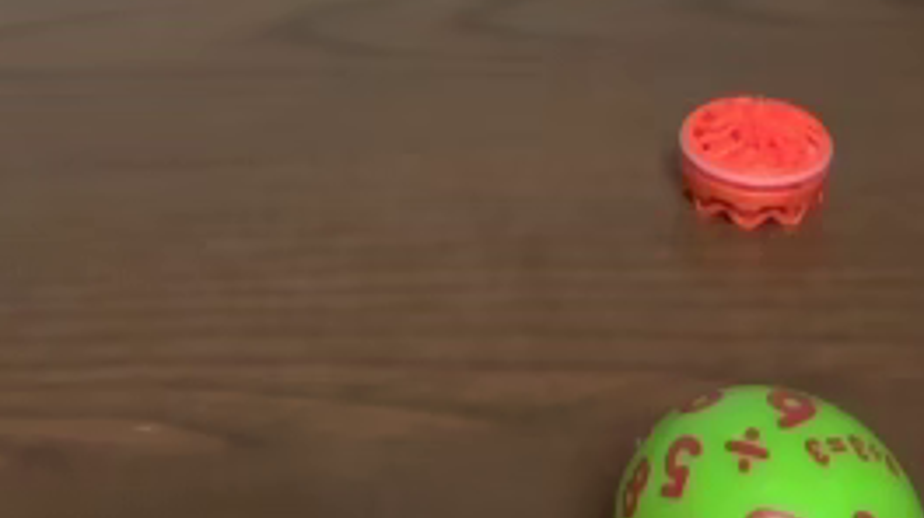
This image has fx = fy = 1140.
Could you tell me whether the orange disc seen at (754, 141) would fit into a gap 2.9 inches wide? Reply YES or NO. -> YES
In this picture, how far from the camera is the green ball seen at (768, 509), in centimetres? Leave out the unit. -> 21.6
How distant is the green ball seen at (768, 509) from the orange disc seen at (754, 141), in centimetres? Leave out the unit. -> 19.3
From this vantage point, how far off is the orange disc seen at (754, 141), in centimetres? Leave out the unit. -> 39.2
